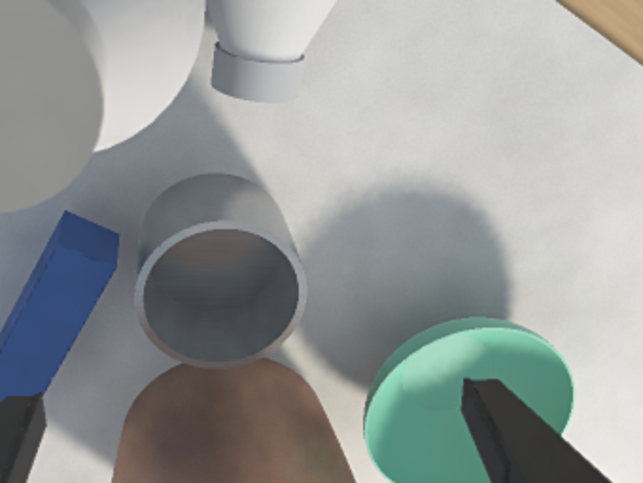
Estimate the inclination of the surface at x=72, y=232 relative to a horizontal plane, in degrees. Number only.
90

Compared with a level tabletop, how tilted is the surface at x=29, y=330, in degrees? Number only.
0

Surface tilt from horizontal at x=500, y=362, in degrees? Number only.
32

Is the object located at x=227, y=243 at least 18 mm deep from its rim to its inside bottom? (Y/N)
Y

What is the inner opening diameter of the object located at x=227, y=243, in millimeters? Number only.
55

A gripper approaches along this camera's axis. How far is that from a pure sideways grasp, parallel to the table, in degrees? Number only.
60

